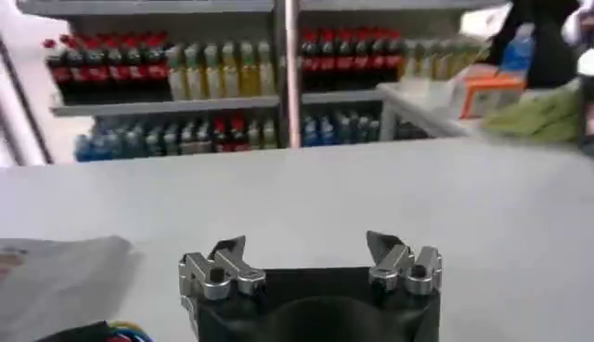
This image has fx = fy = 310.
Prompt: The spot at pixel [534, 79] is how far from the camera (cm)?
Response: The spot at pixel [534, 79] sits about 106.5 cm away.

Prompt: The spot at pixel [536, 262] is how far from the camera (cm)?
Response: The spot at pixel [536, 262] sits about 31.9 cm away.

Prompt: The shirt at [55, 282] is how far from the camera (cm)?
Response: The shirt at [55, 282] sits about 30.2 cm away.

Prompt: The spot at pixel [427, 64] is how far from the camera (cm)?
Response: The spot at pixel [427, 64] sits about 131.2 cm away.

Prompt: The spot at pixel [280, 218] is how far from the camera (cm)?
Response: The spot at pixel [280, 218] sits about 39.4 cm away.

Prompt: The spot at pixel [291, 226] is how far from the camera (cm)?
Response: The spot at pixel [291, 226] sits about 38.0 cm away.

Prompt: Estimate the distance from the camera to the spot at pixel [182, 202]. [cm]
Response: It's about 43.2 cm away.

